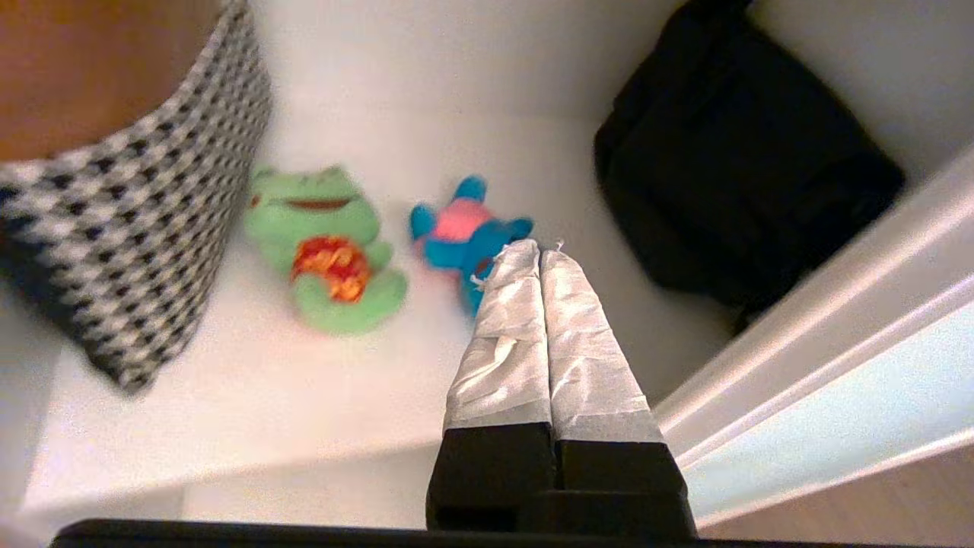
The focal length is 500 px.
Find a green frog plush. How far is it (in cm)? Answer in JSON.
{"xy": [328, 246], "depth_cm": 47.1}
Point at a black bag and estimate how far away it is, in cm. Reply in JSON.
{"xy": [731, 160], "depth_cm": 59.0}
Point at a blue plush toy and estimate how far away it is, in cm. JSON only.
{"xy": [465, 236], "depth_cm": 52.0}
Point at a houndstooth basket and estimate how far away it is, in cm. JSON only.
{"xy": [128, 227], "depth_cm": 31.3}
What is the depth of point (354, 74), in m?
0.688
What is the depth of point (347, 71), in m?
0.683
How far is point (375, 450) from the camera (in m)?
0.413
